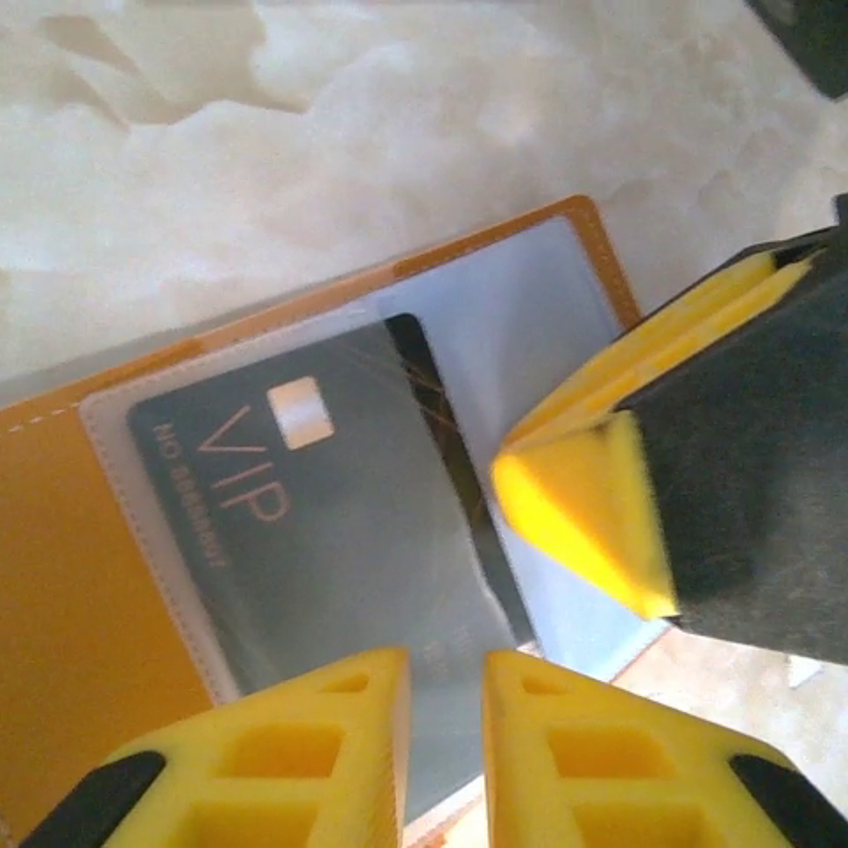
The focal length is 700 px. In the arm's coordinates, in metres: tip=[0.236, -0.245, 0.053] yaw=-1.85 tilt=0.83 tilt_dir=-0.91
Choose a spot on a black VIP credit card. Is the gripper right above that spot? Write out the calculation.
Black VIP credit card: at (313, 476)
Where the gripper would land: (344, 654)
Offset right in the picture ≈ -0.008 m
Offset up in the picture ≈ 0.030 m
Picture right, in the arm's axes = (cos(yaw), sin(yaw)) = (cos(-1.85), sin(-1.85)) = (-0.276, -0.961)
Picture up, in the arm's axes = (-sin(yaw), cos(yaw)) = (0.961, -0.276)
Move = offset right · picture right + offset up · picture up = -0.008 · (-0.276, -0.961) + 0.030 · (0.961, -0.276) = (0.031, -0.001) m
Goal = tip + move = (0.236, -0.245) + (0.031, -0.001) = (0.267, -0.246) m
Distance to move = √(0.031² + (-0.001)²) = 0.031 m
Lined up (within 0.02 m)? 0.031 ≥ 0.02, so no
